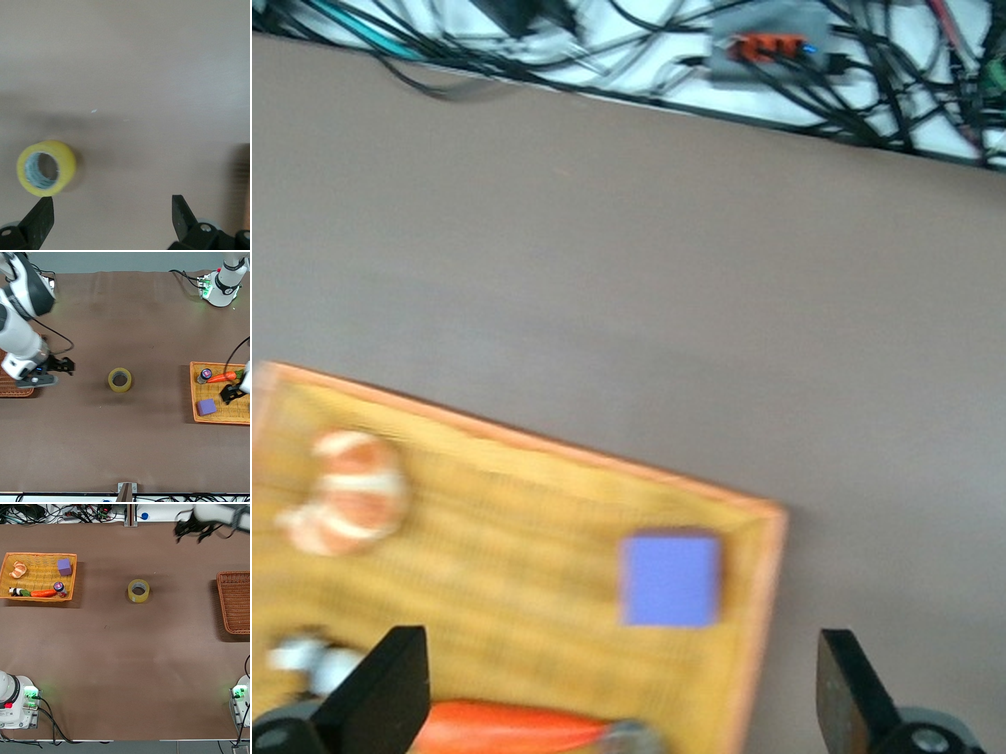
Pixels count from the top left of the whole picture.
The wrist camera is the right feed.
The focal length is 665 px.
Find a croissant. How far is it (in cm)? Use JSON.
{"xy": [345, 496], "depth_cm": 49.0}
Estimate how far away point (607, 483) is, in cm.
48.7
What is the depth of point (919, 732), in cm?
10.7
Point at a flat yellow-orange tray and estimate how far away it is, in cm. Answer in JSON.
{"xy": [488, 511], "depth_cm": 53.1}
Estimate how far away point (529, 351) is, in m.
0.537
